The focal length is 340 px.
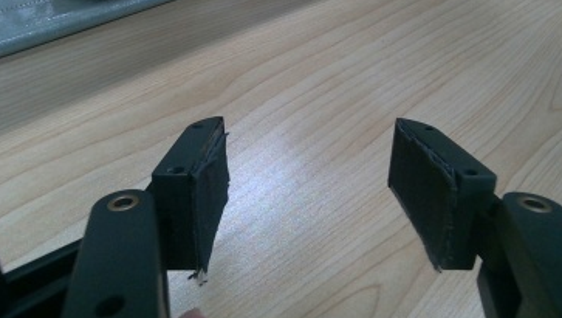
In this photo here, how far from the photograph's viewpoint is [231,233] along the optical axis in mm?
148

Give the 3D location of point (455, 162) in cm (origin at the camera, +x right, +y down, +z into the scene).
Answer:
(4.2, 0.1, 7.9)

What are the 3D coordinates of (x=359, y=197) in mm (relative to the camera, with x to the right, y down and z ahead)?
(39, 19, 166)

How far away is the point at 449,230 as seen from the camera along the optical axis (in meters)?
0.079

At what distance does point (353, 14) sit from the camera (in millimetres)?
232

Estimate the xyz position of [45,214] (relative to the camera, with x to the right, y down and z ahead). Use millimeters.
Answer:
(-96, 23, 139)

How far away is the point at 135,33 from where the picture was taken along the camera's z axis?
0.627 feet

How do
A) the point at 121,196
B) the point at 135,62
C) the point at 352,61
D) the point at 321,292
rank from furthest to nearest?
the point at 352,61 > the point at 135,62 > the point at 321,292 > the point at 121,196

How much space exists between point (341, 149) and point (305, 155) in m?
0.020

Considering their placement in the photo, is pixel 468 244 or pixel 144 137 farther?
pixel 144 137

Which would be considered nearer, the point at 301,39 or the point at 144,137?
the point at 144,137

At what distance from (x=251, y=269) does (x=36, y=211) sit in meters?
0.091

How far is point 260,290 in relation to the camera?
0.139 metres

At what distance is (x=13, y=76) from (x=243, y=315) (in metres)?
0.158

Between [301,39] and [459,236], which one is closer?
[459,236]

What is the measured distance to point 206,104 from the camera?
6.96 inches

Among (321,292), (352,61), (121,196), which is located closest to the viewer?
(121,196)

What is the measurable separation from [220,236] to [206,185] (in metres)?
0.065

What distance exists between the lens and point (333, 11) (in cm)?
22.9

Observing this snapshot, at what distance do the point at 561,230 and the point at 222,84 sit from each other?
159mm

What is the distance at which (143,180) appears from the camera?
0.153m

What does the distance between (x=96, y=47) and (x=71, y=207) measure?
91mm

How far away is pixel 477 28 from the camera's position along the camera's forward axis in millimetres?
249
